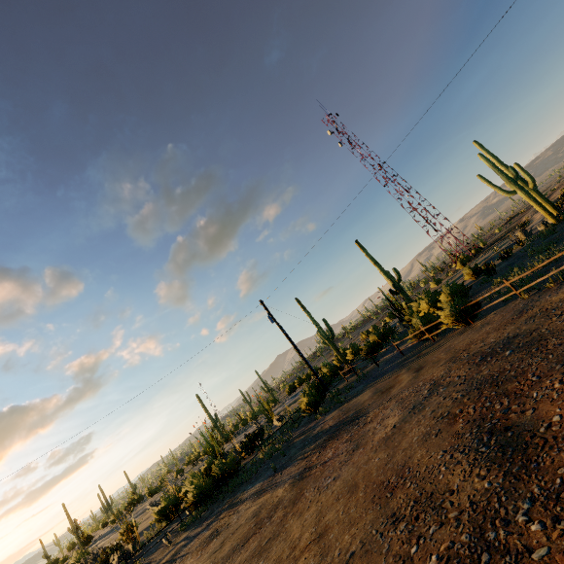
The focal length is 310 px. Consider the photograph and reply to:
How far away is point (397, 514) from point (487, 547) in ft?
6.11

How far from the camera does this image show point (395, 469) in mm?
6323

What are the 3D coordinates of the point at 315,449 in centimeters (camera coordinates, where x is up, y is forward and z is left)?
(-674, 1250, -135)

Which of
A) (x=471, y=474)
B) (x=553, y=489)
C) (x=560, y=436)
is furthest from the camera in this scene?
(x=471, y=474)

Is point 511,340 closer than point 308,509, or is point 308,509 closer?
point 308,509

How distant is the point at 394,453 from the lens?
6.97m

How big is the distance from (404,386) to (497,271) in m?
16.2

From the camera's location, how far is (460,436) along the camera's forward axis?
575 centimetres

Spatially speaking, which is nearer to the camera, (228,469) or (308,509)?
(308,509)

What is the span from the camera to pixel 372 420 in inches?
426

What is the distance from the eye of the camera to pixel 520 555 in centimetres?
309

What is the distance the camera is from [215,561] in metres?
8.88

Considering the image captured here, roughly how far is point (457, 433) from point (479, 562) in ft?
9.43

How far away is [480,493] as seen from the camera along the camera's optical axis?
4118 millimetres

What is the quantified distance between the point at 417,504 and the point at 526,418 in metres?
2.17

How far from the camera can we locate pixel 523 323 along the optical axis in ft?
30.6

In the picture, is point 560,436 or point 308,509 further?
point 308,509

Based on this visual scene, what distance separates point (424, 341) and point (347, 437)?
9337mm

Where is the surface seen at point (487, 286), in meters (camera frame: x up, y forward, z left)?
(-0.31, 20.37, -13.48)

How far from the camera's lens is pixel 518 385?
5998 mm

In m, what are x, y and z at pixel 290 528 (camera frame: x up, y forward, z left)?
(-5.93, 7.49, -0.20)

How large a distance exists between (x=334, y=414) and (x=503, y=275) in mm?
13401

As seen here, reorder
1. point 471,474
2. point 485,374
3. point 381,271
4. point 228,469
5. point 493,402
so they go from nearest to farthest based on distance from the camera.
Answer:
point 471,474
point 493,402
point 485,374
point 228,469
point 381,271
